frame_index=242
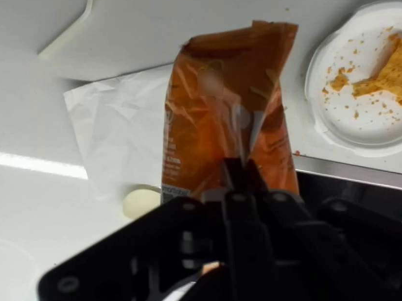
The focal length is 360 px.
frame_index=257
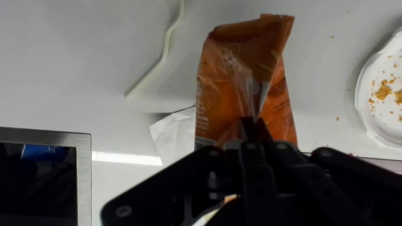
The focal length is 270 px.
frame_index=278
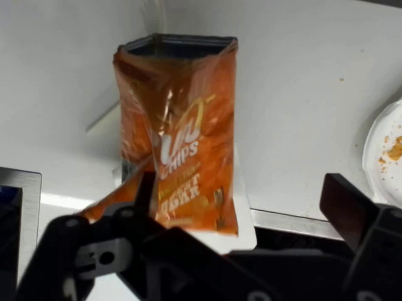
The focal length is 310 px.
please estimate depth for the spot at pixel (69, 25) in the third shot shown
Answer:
Looks like 261 millimetres.
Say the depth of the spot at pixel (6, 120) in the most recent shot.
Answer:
Its depth is about 276 millimetres.
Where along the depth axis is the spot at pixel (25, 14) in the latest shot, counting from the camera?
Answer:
I'd say 257 millimetres.
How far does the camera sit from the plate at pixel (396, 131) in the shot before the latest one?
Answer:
315 millimetres or so.
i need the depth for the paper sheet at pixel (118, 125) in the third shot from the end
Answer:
About 352 millimetres from the camera.
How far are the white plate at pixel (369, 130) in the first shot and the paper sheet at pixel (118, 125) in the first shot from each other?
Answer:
I get 259 millimetres.
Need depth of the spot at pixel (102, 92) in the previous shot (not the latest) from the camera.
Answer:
Roughly 302 millimetres from the viewpoint.
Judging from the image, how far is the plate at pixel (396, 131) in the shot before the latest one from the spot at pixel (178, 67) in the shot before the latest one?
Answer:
It's about 266 millimetres.
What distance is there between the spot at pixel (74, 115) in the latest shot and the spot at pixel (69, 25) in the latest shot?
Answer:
approx 77 millimetres
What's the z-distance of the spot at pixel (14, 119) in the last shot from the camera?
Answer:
It's 276 millimetres away.
